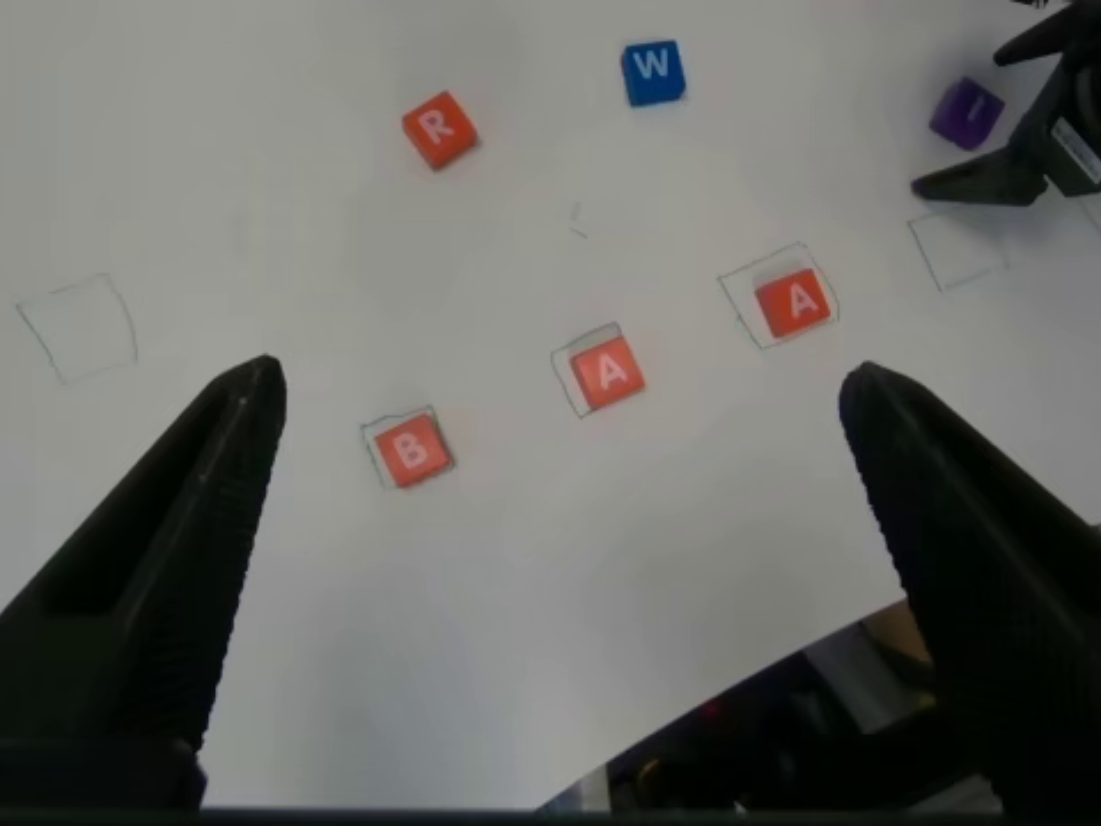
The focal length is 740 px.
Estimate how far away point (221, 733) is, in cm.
37.4
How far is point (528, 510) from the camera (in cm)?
39.9
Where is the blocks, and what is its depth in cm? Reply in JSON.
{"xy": [608, 370], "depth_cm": 39.8}
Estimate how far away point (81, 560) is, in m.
0.08
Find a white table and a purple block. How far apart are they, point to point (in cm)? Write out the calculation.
White table: at (239, 184), depth ~ 40.3 cm
Purple block: at (966, 111), depth ~ 43.0 cm
Gap in the image plane ~ 41.9 cm
Depth gap = 43.0 - 40.3 = 2.7 cm
Straight-line distance = sqrt(gap in the image plane**2 + depth gap**2) = sqrt(41.9**2 + 2.7**2) = 42.0 cm
